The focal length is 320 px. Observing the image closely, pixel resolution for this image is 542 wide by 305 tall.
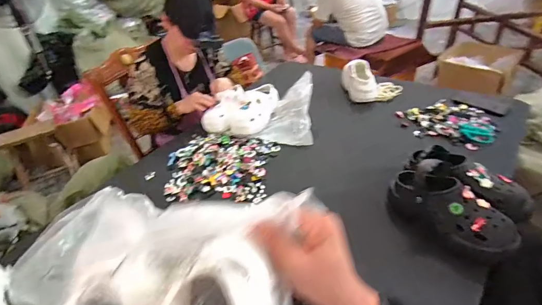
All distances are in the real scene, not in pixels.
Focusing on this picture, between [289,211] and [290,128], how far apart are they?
0.790 metres

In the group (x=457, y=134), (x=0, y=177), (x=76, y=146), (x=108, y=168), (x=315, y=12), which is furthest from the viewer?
(x=315, y=12)

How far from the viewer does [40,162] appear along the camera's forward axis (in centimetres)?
201.6

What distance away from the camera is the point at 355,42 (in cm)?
255.5

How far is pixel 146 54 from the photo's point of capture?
46.91 inches

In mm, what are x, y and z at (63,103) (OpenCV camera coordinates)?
(-1444, -341, 2177)

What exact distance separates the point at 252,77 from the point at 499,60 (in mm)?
1678

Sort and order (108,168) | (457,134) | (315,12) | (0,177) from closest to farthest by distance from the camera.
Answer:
(457,134), (108,168), (0,177), (315,12)

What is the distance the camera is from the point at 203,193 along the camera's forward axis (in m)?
0.921

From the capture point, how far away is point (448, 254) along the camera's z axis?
27.96 inches

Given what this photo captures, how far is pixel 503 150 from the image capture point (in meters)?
1.054

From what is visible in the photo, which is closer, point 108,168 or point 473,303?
point 473,303

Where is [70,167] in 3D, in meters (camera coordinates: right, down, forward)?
(-1.351, 0.099, 2.095)

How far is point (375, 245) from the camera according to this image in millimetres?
840

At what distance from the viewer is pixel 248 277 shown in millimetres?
276

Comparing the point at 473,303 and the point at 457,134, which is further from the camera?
the point at 457,134

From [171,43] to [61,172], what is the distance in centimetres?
147.9

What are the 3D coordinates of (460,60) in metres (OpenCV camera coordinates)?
(1.292, -0.625, 2.302)

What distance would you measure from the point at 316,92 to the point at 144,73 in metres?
0.696

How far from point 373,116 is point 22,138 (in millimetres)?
2056

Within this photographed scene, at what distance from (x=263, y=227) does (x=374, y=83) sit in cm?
103.2

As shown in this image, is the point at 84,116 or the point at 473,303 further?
the point at 84,116

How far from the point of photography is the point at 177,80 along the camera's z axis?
1256 mm
